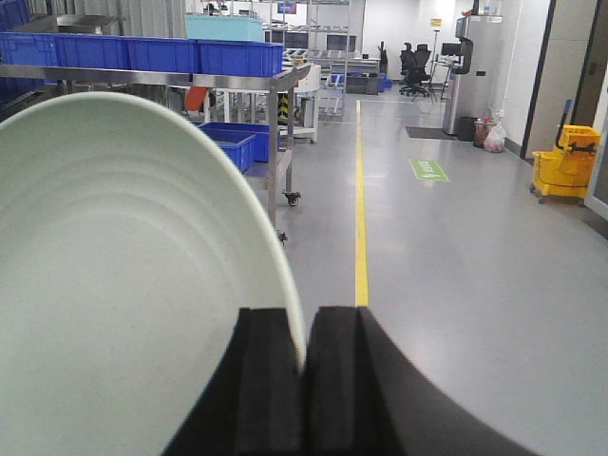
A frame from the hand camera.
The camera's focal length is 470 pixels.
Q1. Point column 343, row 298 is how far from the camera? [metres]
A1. Somewhere near 2.011 metres.

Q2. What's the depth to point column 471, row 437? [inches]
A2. 2.6 inches from the camera.

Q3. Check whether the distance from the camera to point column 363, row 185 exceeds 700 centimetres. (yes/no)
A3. No.

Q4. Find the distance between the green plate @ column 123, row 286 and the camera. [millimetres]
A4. The depth is 167 millimetres.

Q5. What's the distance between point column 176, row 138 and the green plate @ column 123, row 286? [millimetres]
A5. Roughly 56 millimetres in a straight line.

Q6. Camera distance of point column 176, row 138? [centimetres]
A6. I'd estimate 15.1 centimetres.

